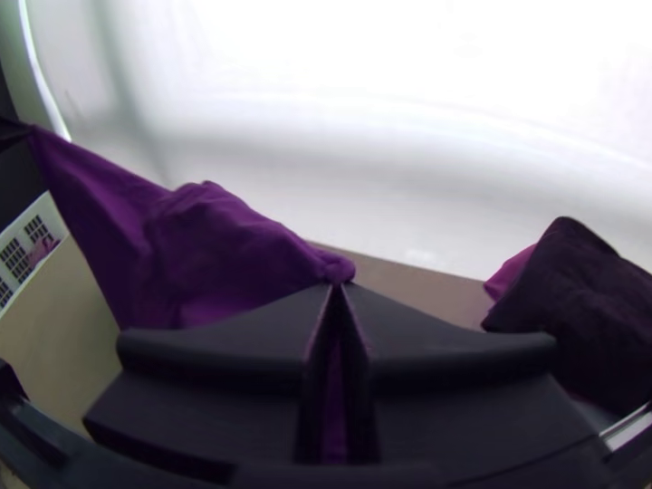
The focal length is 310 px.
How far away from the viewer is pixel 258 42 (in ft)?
1.204

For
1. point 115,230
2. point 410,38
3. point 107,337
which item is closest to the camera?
point 115,230

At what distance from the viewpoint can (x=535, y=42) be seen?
0.241 m

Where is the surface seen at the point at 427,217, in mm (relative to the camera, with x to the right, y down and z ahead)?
(169, -42, 498)

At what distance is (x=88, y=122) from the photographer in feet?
2.101

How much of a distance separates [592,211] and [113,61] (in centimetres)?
95.7

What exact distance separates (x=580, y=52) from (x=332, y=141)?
15.12 inches

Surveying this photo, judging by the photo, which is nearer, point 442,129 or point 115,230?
point 115,230

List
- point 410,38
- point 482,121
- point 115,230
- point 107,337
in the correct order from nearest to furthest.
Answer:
point 115,230 < point 410,38 < point 482,121 < point 107,337

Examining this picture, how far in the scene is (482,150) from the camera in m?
0.379

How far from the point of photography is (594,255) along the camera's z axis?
24.9cm

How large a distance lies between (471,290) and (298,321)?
1.385 ft

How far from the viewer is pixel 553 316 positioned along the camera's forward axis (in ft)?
0.709

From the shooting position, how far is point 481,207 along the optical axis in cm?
44.6

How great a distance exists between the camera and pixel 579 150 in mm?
312

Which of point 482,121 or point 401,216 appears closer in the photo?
point 482,121

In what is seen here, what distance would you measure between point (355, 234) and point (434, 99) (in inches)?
11.79

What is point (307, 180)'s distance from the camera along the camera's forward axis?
0.534 meters

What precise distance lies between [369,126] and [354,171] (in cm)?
8.7

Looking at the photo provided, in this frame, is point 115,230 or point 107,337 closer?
point 115,230

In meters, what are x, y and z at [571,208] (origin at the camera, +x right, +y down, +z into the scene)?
(0.390, -0.044, 0.379)

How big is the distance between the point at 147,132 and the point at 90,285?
36.1cm

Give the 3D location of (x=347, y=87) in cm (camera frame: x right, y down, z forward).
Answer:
(2.8, -21.2, 38.3)
